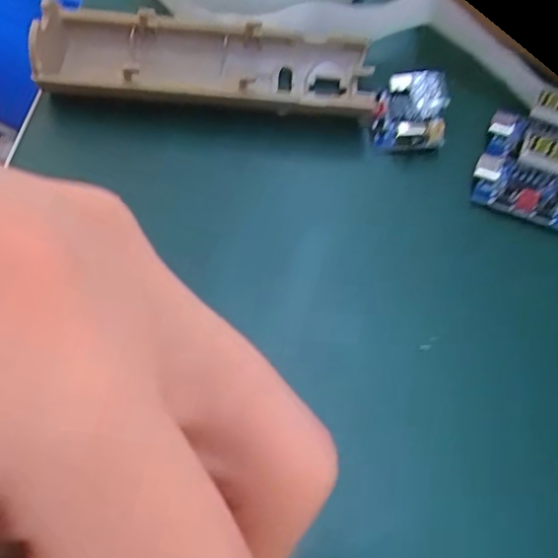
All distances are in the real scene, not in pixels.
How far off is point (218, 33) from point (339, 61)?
42mm

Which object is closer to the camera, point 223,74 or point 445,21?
point 223,74

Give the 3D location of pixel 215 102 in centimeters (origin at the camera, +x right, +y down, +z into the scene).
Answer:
(-2.0, -5.6, 18.0)

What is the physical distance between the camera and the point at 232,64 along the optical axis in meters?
0.191

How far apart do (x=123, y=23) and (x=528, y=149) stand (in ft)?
0.449

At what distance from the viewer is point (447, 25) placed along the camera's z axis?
8.44 inches

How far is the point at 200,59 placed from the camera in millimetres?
194

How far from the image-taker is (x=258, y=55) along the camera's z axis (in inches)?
7.48

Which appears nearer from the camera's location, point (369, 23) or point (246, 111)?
point (246, 111)

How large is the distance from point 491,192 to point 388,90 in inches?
1.98

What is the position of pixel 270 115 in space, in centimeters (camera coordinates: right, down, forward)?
(-0.3, -5.2, 18.2)

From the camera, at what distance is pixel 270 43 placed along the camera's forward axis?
19.1 centimetres

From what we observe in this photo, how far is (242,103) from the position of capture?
0.588 ft

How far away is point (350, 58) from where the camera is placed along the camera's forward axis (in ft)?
0.651

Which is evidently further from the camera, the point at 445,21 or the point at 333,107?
the point at 445,21

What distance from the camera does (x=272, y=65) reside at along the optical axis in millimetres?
194

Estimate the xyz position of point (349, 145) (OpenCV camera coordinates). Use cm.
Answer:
(2.3, -4.4, 18.8)

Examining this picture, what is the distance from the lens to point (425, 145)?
0.181 meters

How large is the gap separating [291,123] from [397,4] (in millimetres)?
59

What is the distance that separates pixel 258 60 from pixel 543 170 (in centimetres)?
9.6

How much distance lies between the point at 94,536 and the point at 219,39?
171 mm
